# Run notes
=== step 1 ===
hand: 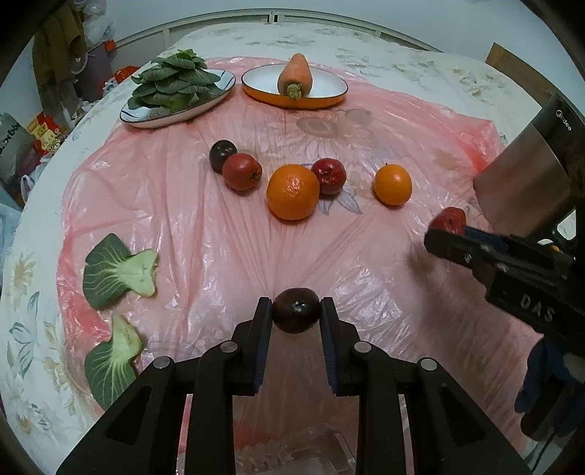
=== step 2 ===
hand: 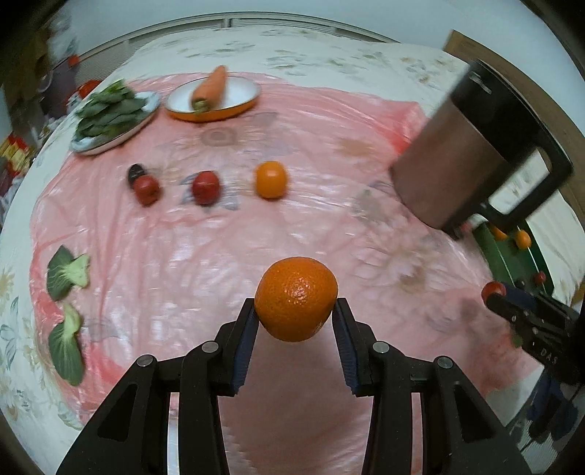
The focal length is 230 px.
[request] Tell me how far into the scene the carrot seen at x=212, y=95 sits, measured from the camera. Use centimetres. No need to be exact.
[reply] 27 cm
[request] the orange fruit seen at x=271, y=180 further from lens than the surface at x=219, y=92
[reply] no
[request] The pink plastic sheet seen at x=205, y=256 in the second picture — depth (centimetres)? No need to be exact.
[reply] 19 cm
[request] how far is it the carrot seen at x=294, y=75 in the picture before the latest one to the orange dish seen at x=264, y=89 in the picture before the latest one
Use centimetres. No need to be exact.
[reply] 6 cm
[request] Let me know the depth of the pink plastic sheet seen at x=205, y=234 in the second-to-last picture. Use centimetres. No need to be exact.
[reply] 16 cm
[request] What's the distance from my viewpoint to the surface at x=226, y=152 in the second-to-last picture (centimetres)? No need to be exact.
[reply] 18 cm
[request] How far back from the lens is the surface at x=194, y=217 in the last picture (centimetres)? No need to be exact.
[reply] 21 cm
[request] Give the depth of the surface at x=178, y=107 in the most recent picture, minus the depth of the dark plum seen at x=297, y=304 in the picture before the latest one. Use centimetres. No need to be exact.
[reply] 17 cm
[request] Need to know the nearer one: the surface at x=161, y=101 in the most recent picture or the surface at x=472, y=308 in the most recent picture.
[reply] the surface at x=472, y=308 in the most recent picture
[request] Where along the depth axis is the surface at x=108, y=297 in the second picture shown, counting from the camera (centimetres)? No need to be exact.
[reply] 15 cm
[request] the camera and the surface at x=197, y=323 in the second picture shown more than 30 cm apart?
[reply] no
